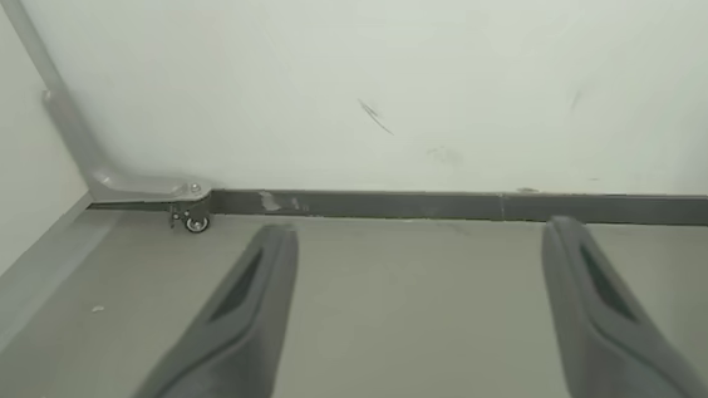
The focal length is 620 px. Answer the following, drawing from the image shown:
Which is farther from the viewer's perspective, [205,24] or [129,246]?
[129,246]

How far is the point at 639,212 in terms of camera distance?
2.594ft

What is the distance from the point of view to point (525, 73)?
2.418 feet

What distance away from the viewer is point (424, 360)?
714mm

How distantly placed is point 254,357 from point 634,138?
0.743 metres

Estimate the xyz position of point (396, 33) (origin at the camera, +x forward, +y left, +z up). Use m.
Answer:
(0.763, -0.051, 0.194)

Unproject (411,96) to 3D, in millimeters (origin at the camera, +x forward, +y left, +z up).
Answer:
(803, -74, 128)

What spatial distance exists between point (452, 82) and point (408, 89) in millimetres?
58

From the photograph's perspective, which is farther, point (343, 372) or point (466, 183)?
point (466, 183)

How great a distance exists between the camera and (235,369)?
0.085m

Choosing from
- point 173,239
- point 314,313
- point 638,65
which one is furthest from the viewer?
point 173,239

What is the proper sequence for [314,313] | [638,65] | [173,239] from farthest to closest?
[173,239] → [314,313] → [638,65]

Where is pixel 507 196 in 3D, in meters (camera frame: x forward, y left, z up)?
(0.840, -0.209, 0.003)

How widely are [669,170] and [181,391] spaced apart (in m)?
0.784

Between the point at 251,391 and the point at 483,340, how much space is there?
0.668 meters

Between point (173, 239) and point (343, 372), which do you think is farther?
point (173, 239)

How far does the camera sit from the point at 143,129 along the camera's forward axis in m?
0.983

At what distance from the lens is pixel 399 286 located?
0.826 metres

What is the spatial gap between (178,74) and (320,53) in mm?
221

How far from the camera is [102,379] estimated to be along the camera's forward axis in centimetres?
80.2

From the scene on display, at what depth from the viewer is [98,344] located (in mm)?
855

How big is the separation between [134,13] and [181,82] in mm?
103

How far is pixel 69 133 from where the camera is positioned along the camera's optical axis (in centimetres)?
100.3
